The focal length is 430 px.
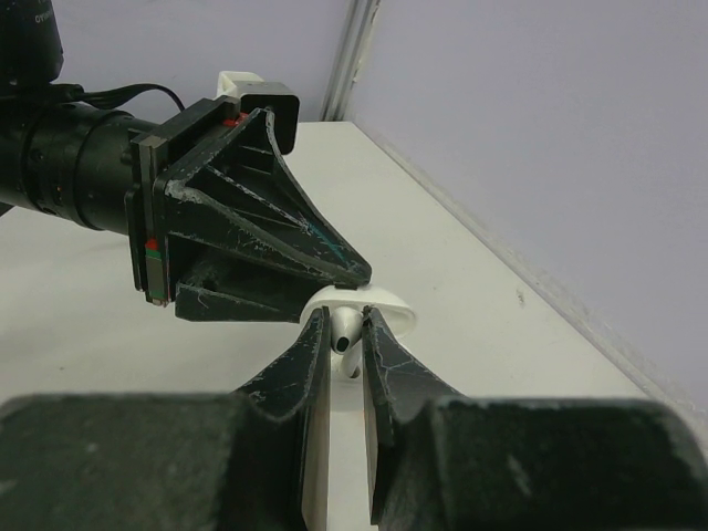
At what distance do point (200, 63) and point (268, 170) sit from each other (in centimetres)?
51.6

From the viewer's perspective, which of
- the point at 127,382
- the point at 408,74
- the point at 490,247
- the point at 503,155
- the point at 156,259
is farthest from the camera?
the point at 408,74

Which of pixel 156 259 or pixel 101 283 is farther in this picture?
pixel 101 283

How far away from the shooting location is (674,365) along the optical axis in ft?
1.561

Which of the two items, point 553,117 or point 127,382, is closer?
point 127,382

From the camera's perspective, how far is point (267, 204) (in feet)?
0.588

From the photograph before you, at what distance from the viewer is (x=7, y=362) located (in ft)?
1.018

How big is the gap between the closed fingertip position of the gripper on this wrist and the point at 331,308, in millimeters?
13

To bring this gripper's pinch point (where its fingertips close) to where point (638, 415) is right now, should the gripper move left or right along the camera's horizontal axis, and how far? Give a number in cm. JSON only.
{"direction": "right", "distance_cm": 2.4}

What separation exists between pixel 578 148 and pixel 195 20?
0.520 metres

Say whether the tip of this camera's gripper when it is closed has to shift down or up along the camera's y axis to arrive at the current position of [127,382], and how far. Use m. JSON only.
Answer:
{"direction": "down", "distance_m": 0.071}

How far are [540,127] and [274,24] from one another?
0.413 meters

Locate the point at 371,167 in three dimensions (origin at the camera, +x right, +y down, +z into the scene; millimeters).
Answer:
(27, -158, 685)

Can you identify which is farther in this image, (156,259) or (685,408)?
(685,408)

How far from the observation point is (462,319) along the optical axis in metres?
0.496

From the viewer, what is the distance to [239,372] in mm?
362

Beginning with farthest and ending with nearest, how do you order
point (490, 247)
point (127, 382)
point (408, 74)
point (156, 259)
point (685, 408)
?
point (408, 74) > point (490, 247) > point (685, 408) > point (127, 382) > point (156, 259)

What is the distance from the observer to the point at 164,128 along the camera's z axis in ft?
0.572

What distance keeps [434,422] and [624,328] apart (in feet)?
1.852

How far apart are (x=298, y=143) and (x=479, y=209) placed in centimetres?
29.5

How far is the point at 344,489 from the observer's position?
0.318 metres

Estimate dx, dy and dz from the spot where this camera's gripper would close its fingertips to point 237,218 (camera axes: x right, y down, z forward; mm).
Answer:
(-41, -35, 10)

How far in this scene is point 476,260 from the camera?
59.0 centimetres

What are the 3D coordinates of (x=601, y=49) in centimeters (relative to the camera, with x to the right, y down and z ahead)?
(26.5, -23.4, 45.8)

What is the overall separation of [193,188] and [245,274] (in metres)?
0.044

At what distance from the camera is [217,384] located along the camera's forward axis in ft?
1.140

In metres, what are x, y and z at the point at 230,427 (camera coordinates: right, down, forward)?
(-0.011, 0.014, 0.037)
